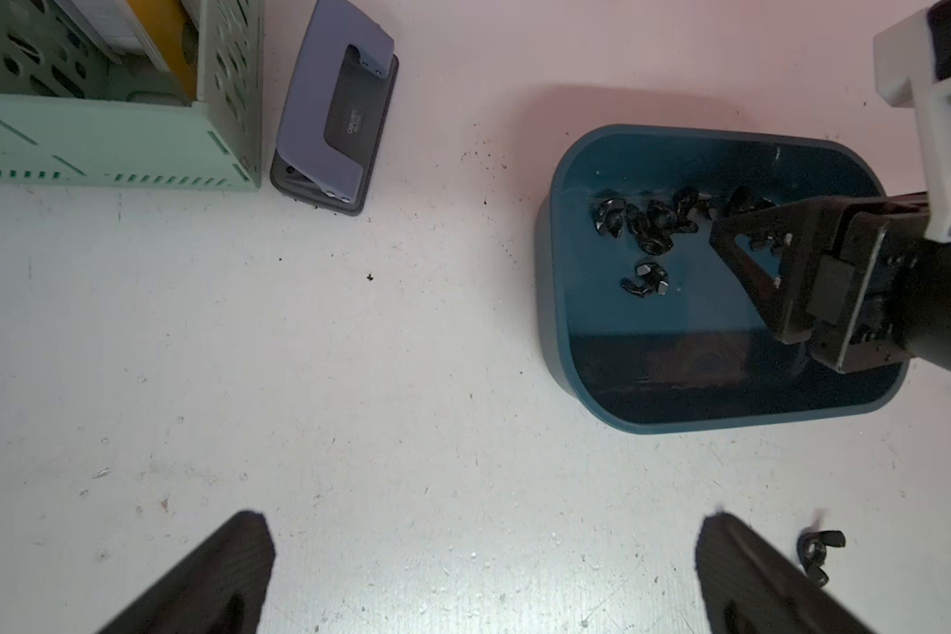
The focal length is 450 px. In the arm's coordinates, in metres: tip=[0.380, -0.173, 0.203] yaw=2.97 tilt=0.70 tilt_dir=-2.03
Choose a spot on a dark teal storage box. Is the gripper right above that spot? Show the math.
Dark teal storage box: at (553, 306)
Going straight down, the gripper lands at: (409, 434)
Gap right in the image ≈ 0.072 m
Gap up in the image ≈ 0.067 m
Image right, in the arm's axes = (cos(yaw), sin(yaw)) = (cos(2.97), sin(2.97)) = (-0.985, 0.171)
Image up, in the arm's axes = (-sin(yaw), cos(yaw)) = (-0.171, -0.985)
Move = gap right · image right + gap up · image up = 0.072 · (-0.985, 0.171) + 0.067 · (-0.171, -0.985) = (-0.082, -0.054) m
New position = tip + move = (0.380, -0.173) + (-0.082, -0.054) = (0.298, -0.227) m
Distance to move = √((-0.082)² + (-0.054)²) = 0.098 m
Lined up (within 0.02 m)? 0.098 ≥ 0.02, so no
